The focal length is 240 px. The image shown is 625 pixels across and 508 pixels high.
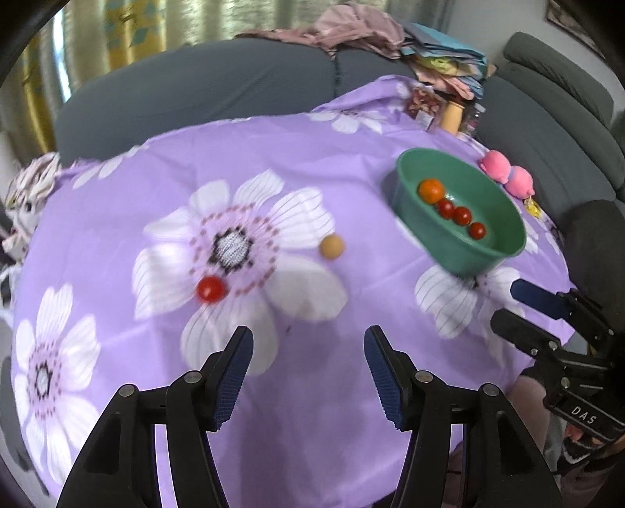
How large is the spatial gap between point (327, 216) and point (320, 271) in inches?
2.64

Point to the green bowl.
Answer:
(406, 172)

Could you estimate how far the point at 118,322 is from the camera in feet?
0.590

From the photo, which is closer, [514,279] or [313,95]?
[514,279]

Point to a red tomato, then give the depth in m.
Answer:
[211,288], 0.208 m

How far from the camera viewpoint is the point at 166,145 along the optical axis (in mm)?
369

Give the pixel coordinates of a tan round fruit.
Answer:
[332,246]

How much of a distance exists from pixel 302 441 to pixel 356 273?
17.1 cm

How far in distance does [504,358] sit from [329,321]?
0.675 feet

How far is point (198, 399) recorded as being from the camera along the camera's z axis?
0.066 m

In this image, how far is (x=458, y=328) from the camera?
202 mm

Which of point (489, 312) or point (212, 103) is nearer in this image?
point (489, 312)

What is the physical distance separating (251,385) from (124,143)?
0.584 m

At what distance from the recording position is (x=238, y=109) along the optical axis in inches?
18.04

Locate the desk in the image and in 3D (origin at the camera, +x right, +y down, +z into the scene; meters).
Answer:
[352,391], at (0.034, 0.102, 0.180)

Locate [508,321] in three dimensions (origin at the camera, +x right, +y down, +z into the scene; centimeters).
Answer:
(12.1, 3.3, 10.9)

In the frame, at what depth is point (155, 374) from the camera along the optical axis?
0.499ft

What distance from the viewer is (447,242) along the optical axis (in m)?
0.215

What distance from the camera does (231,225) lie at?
0.244 meters

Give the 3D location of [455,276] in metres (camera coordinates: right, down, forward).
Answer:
(0.169, 0.009, 0.247)
